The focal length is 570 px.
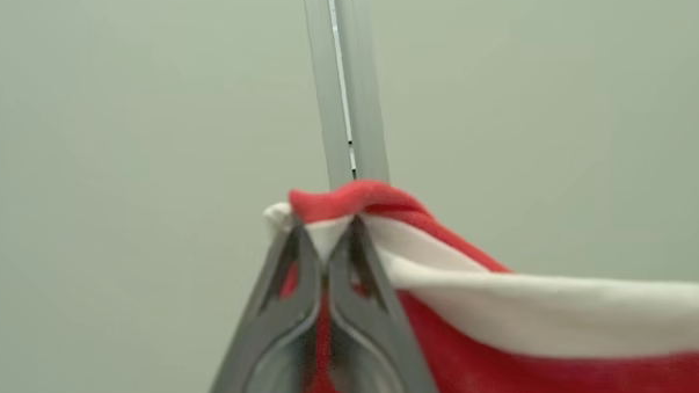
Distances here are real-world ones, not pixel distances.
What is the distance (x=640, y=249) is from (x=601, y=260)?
69mm

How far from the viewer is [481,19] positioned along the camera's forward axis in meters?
0.706

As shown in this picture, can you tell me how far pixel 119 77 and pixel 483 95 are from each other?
0.426 meters

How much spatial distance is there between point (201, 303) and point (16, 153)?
0.750 feet

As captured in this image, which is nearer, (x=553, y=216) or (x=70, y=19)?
(x=70, y=19)

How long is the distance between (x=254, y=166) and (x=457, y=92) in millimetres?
271

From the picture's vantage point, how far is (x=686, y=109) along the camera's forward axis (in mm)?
843

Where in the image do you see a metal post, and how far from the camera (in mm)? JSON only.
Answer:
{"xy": [344, 30], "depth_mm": 625}

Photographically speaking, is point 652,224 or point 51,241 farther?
point 652,224

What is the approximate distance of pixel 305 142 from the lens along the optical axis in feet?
1.981

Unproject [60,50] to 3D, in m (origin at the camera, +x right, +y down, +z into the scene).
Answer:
(-0.264, -0.134, 0.496)

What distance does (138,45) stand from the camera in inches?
20.71

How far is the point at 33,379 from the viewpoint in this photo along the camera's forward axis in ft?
1.690

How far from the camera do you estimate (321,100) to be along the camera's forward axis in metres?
0.610

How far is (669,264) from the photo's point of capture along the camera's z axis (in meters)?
0.839

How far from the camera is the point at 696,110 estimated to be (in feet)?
2.789

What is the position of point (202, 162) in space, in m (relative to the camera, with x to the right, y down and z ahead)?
(-0.148, -0.034, 0.559)
